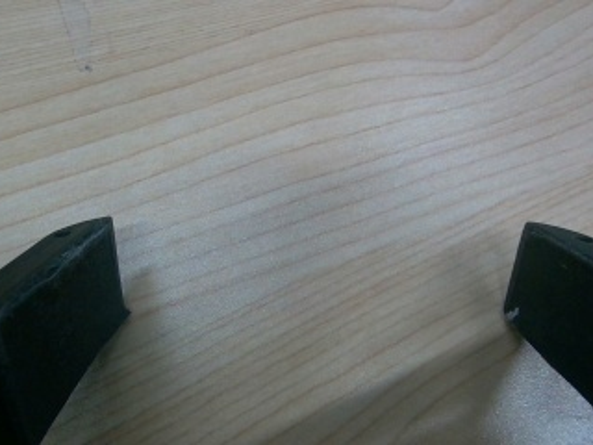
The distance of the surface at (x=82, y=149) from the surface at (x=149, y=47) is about 4.1 cm.
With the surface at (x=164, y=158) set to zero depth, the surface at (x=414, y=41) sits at 2.1 cm.
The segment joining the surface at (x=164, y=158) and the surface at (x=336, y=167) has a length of 4.9 cm.
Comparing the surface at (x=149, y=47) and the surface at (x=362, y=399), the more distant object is the surface at (x=149, y=47).
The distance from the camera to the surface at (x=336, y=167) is 11.6 cm.
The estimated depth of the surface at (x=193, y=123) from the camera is 11.9 cm.
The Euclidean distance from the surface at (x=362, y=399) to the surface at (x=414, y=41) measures 11.2 cm.
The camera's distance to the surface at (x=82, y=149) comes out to 11.3 cm.
